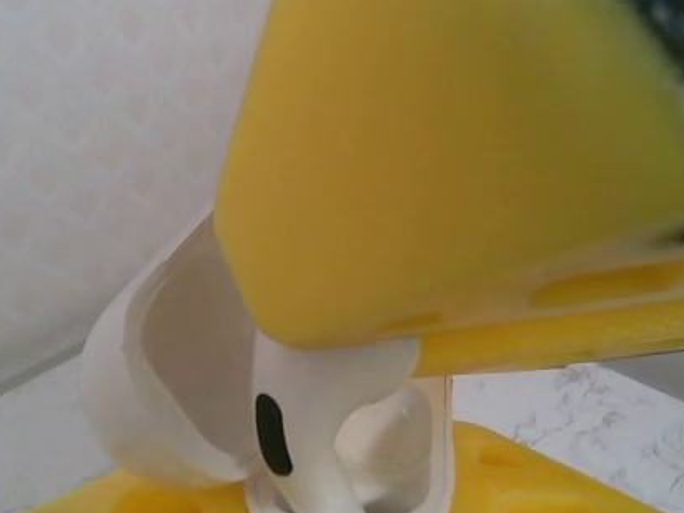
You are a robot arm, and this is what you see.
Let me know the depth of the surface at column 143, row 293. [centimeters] 6.4 cm
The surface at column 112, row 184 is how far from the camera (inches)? 22.7 in
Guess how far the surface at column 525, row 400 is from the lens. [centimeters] 55.8 cm
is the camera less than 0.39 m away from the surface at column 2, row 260 no
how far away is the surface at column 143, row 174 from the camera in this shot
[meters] 0.603 m
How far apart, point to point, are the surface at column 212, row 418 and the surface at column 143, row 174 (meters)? 0.573 m
